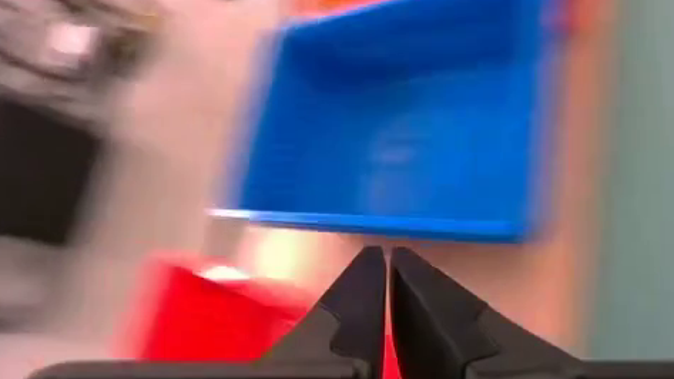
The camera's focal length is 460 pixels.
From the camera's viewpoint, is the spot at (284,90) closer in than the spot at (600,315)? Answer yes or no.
No.

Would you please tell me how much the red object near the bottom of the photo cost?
Sorry, the photo can't show its price.

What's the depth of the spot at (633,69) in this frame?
25.3 cm.

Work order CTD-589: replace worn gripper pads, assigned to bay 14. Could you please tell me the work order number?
The work order number is CTD-589.

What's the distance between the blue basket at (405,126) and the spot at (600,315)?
15.4 cm.

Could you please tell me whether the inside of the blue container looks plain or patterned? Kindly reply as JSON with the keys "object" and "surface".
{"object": "blue container", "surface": "plain"}

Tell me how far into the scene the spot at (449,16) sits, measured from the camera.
24.5 cm.

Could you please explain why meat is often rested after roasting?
Resting lets the juices settle, so less of them run out when the meat is carved.

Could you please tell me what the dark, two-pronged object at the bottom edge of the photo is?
The gripper's fingers

